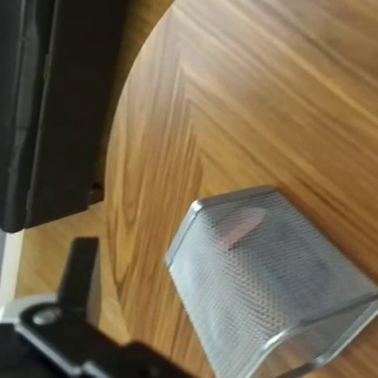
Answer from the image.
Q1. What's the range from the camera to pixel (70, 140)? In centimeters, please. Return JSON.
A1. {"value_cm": 197.6}

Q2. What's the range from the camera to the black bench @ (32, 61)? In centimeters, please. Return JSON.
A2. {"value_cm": 169.3}

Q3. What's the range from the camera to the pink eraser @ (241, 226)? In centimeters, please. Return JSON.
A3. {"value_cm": 37.5}

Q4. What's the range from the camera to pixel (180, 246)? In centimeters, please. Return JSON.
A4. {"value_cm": 40.1}

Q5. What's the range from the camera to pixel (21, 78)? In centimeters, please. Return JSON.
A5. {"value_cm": 171.0}

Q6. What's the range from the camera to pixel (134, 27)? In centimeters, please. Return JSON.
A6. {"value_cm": 192.3}

